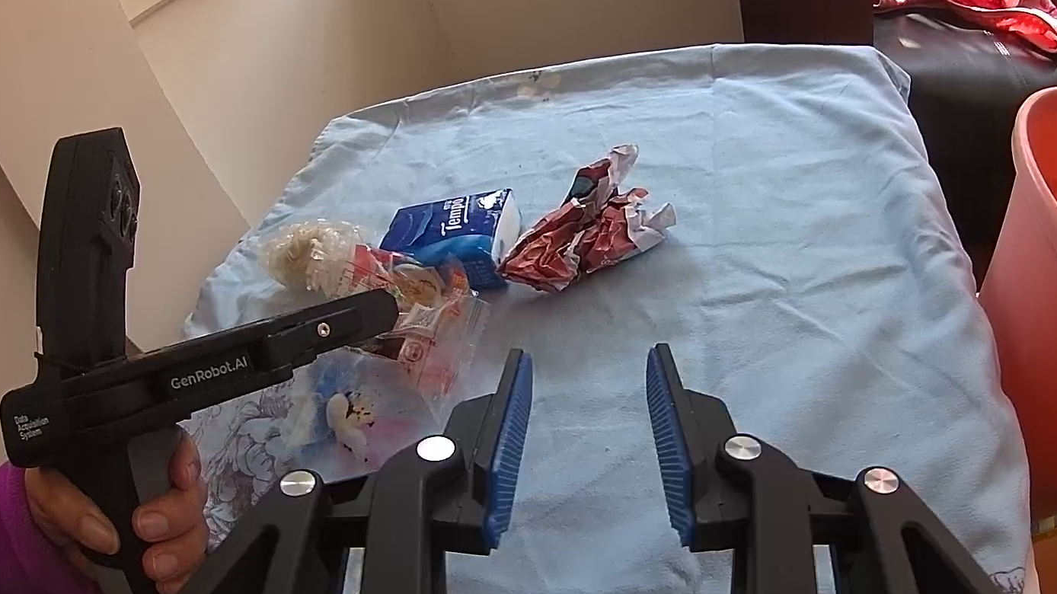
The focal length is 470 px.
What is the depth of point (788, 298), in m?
0.182
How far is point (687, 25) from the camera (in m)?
1.262
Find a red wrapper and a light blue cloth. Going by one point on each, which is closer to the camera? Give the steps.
Red wrapper: pixel (600, 227), depth ≈ 21.5 cm
Light blue cloth: pixel (807, 292), depth ≈ 18.1 cm
Compare the depths: 18.1 < 21.5
Answer: light blue cloth
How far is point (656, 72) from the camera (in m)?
0.348
